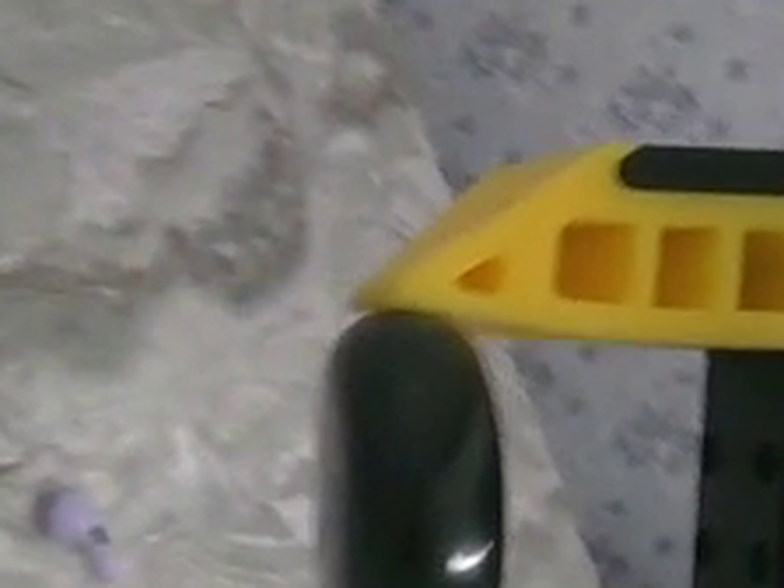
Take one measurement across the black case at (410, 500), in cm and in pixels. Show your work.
Actual size: about 2.1 cm
Endpoints: (323, 500), (502, 500)
Size in pixels = 502 - 323 = 179 px
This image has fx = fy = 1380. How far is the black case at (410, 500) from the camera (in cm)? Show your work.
Depth = focal length * actual size / size in pixels = 1380 * 2.1 / 179 = 16.2 cm
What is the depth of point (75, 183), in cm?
46.4
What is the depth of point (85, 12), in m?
0.500
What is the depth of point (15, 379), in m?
0.413
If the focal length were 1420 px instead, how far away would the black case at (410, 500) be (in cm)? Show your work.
Depth = focal length * actual size / size in pixels = 1420 * 2.1 / 179 = 16.7 cm
